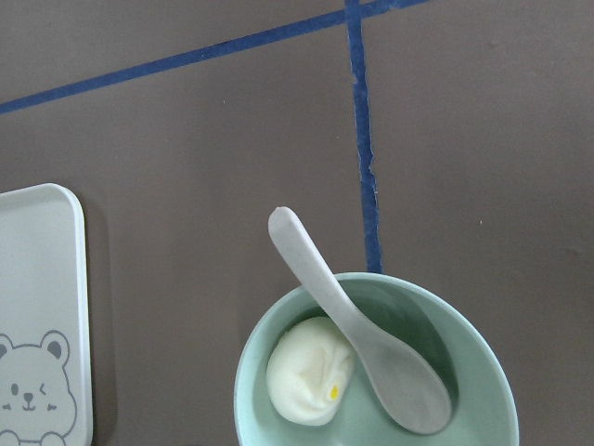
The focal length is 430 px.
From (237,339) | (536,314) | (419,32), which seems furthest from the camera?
(237,339)

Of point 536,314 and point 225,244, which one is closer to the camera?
point 536,314

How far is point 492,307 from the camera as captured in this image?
24.2 cm

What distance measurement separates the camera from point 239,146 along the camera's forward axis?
305mm

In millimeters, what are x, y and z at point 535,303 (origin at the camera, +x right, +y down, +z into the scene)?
(130, 45, 235)

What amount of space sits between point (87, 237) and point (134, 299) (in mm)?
68

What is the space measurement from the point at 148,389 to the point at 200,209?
0.138 metres

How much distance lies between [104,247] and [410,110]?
0.251 m

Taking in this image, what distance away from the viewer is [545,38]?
0.795 ft

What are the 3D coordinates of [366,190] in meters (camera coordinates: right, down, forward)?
(0.043, -0.019, 0.271)

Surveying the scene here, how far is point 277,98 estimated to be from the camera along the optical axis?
0.297 metres

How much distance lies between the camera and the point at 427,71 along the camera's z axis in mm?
263

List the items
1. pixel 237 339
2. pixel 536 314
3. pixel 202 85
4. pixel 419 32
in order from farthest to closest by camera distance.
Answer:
1. pixel 202 85
2. pixel 237 339
3. pixel 419 32
4. pixel 536 314

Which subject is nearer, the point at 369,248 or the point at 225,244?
the point at 369,248

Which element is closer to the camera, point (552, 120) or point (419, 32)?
point (552, 120)

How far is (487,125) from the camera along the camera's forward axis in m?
0.250

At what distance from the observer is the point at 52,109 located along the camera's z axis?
0.371 meters

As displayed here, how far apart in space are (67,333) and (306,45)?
28.7cm

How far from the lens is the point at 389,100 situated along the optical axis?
270 millimetres

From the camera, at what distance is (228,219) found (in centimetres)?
30.3

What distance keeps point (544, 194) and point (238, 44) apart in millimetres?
225

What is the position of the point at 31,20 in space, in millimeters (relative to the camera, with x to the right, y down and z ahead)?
(-244, -183, 389)

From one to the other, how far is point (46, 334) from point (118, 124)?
0.181m
